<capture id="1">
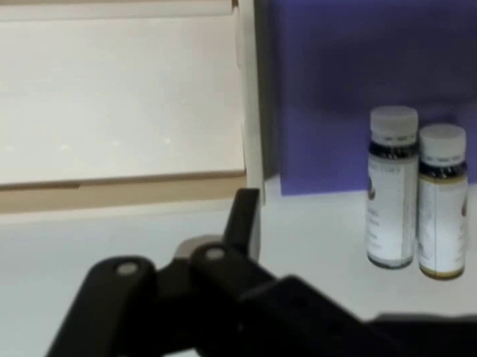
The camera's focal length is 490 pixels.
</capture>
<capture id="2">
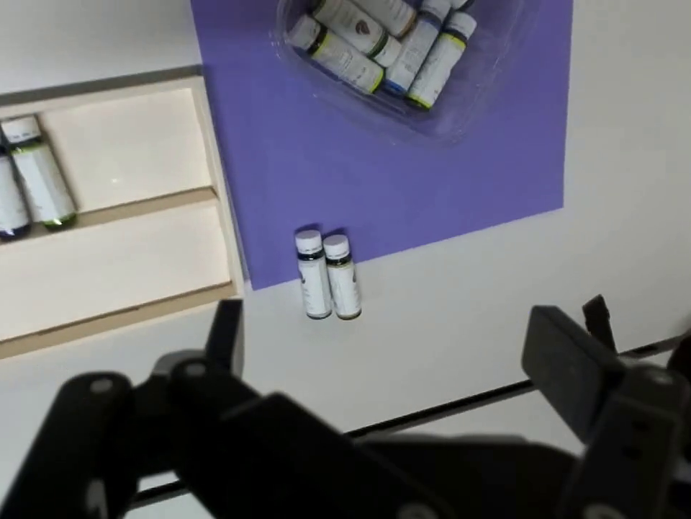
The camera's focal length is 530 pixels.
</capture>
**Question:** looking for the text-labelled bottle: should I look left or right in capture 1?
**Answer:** Right

